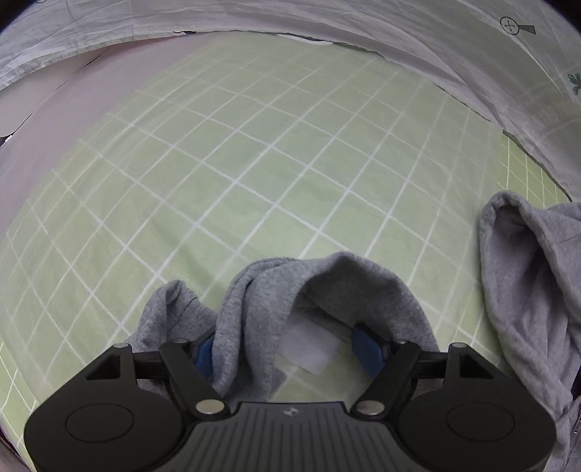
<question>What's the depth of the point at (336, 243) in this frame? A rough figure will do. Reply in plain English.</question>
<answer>In this image, the depth of the point at (336, 243) is roughly 196 mm.</answer>
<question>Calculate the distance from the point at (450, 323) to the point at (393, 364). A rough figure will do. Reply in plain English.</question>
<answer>The distance of the point at (450, 323) from the point at (393, 364) is about 139 mm.</answer>
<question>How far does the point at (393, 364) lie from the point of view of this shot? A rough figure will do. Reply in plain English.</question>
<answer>The distance from the camera to the point at (393, 364) is 80 mm.</answer>
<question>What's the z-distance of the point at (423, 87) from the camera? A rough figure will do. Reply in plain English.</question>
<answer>Seen from the camera, the point at (423, 87) lies at a depth of 276 mm.</answer>
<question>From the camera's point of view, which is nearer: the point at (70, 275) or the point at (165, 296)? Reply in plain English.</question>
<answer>Checking the point at (70, 275) against the point at (165, 296), the one with less depth is the point at (165, 296).</answer>
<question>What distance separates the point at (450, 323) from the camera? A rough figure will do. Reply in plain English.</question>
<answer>The estimated depth of the point at (450, 323) from the camera is 183 mm.</answer>
